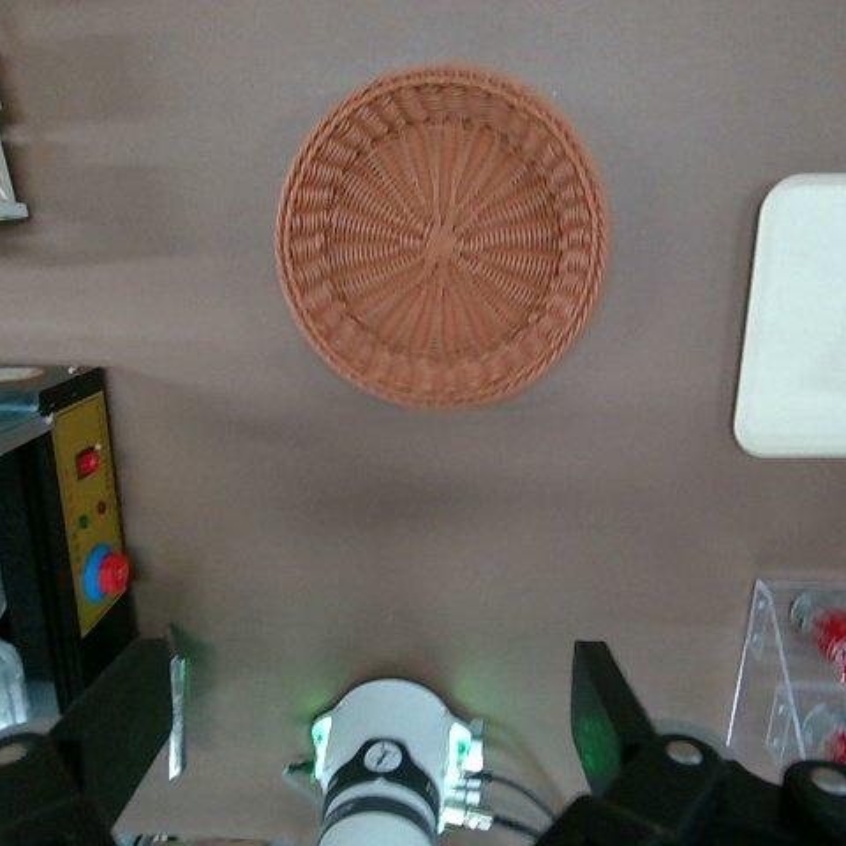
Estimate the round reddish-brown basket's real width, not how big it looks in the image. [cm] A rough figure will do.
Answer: 29 centimeters
